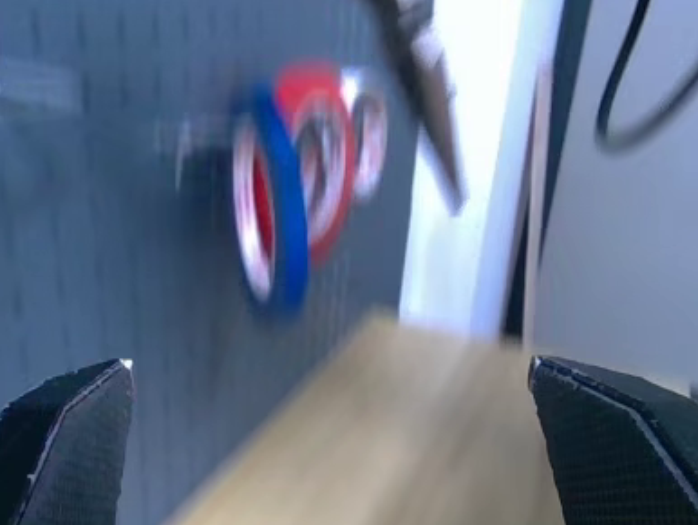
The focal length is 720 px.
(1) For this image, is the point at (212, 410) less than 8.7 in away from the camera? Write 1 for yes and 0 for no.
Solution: 0
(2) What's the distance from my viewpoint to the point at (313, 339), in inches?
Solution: 24.0
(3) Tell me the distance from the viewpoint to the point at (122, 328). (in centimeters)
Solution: 35.0
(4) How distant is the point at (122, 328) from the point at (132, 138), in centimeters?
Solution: 9.5
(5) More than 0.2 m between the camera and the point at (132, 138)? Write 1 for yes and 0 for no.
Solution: 1
